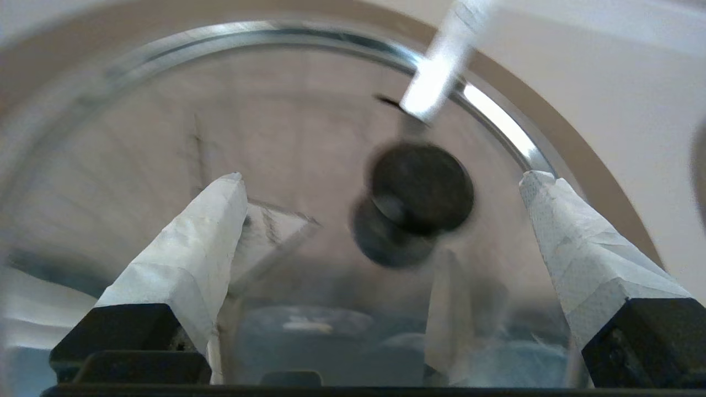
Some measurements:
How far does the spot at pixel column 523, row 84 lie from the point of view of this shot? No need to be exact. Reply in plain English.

The scene depth at the spot at pixel column 523, row 84 is 23 cm.

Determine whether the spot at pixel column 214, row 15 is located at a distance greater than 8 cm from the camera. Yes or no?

Yes.

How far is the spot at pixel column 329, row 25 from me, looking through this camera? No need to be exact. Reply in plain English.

The camera sees the spot at pixel column 329, row 25 at a depth of 21 cm.

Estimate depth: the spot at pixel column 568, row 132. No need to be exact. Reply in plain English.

The spot at pixel column 568, row 132 has a depth from the camera of 22 cm.

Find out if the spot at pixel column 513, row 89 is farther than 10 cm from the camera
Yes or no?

Yes.

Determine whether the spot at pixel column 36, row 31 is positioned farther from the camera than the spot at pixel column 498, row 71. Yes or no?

No.

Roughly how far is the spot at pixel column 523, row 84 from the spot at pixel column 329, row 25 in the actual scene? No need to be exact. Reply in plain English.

The spot at pixel column 329, row 25 lies at a distance from the spot at pixel column 523, row 84 of about 13 cm.

